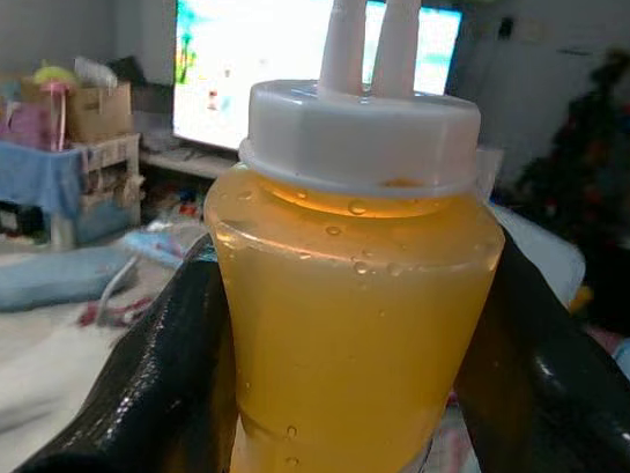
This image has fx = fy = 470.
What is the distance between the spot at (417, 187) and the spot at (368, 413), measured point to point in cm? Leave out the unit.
3.5

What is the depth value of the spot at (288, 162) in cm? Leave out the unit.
6.2

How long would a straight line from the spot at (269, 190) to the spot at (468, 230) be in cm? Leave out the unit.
2.8

